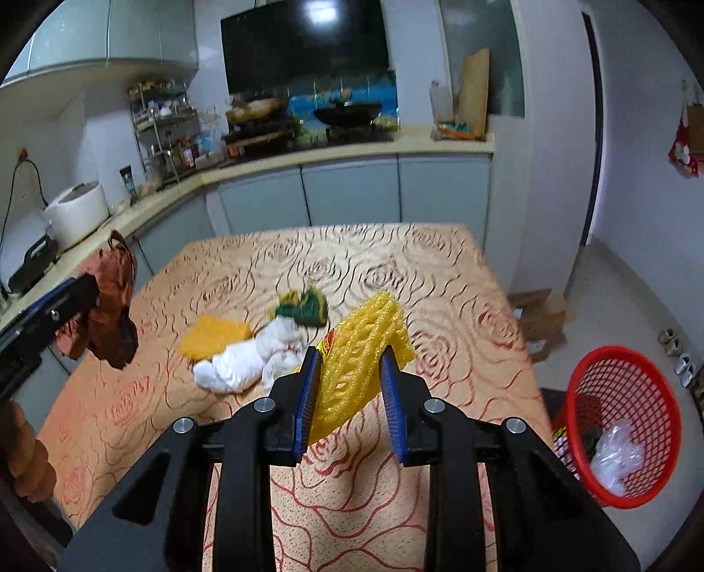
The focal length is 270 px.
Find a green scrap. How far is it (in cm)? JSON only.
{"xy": [304, 306], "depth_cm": 31.5}
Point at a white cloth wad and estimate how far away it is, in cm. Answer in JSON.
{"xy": [251, 361], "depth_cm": 25.3}
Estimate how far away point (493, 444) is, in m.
0.06
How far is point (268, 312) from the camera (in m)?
0.35
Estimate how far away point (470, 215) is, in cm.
103.0
